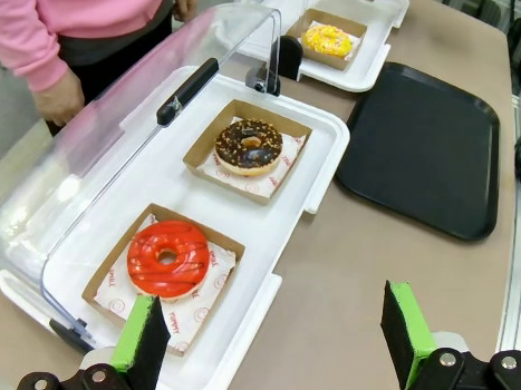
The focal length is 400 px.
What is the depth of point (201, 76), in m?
0.360
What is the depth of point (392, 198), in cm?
54.8
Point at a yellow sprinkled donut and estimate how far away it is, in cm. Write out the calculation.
Location: (324, 38)
Edges: (304, 34), (351, 44)
Size in the image = sqrt((351 - 304)^2 + (44 - 34)^2) = 48 px
True size ≈ 9.0 cm
Distance = focal length * true size / size in the image = 400 * 9.0 / 48 = 75.0 cm
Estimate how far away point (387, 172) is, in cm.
57.7
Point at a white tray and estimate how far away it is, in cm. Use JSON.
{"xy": [195, 380], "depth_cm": 37.7}
